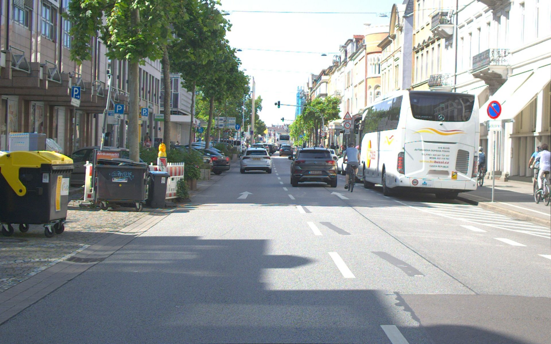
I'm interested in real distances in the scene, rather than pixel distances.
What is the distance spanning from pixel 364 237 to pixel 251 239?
191cm

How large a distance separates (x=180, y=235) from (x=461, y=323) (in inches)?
359

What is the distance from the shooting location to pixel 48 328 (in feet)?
26.8

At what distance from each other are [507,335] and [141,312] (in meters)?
3.26

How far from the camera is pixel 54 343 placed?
7516mm

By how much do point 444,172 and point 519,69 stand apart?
1943 centimetres

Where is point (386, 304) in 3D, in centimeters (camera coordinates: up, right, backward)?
(-131, 110, -951)

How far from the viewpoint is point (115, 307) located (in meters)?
9.29

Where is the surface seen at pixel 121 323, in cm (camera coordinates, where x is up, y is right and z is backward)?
(-132, -130, -841)

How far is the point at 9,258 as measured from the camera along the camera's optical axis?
13.5 m

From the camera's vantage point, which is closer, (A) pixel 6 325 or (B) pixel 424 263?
(A) pixel 6 325

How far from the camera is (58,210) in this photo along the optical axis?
1670 cm

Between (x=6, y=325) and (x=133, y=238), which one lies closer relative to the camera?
(x=6, y=325)

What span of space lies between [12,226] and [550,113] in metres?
31.0

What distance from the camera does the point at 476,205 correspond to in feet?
95.0

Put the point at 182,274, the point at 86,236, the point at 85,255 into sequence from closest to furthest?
the point at 182,274, the point at 85,255, the point at 86,236

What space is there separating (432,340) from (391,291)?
8.82ft

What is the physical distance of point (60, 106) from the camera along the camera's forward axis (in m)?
53.5

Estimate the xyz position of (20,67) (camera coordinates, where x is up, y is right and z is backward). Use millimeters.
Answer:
(3282, -8273, -32094)

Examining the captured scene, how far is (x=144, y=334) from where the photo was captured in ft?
25.8

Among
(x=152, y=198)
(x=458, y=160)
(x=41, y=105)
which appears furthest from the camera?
(x=41, y=105)

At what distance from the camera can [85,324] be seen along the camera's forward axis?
839 centimetres
